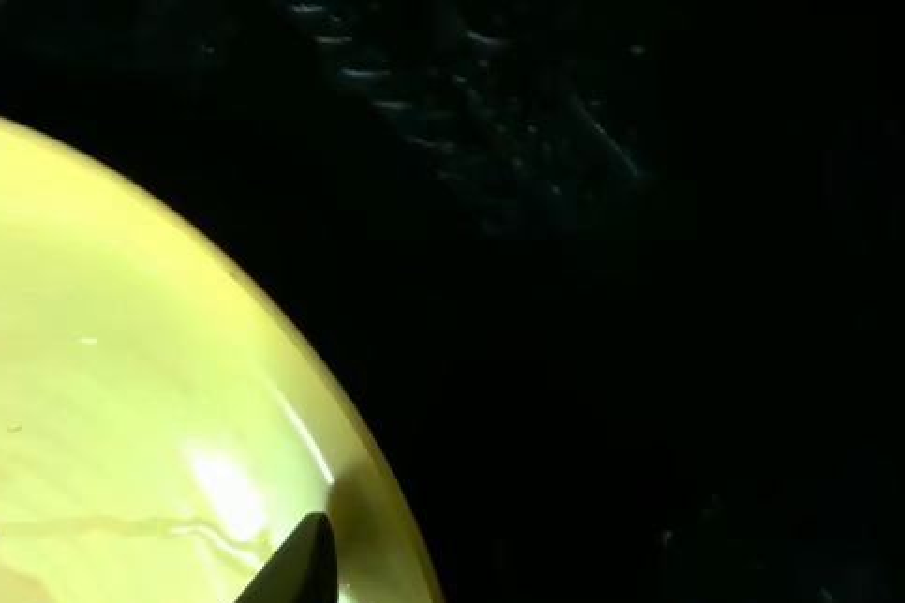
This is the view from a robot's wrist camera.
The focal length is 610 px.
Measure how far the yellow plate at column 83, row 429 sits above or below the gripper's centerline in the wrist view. up: 1.2 cm
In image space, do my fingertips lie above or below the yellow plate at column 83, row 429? below
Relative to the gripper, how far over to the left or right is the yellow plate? left: 5.4 cm
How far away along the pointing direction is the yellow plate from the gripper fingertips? ~1.7 cm
